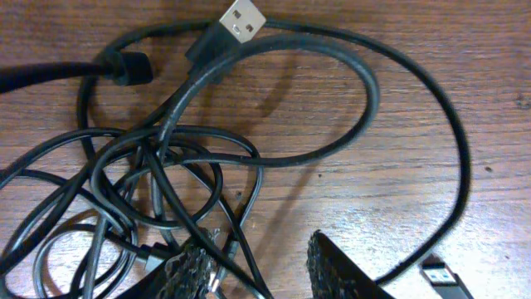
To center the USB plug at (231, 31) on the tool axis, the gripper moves 1.2 cm left and 6.8 cm up.
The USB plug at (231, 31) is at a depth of 9.6 cm.
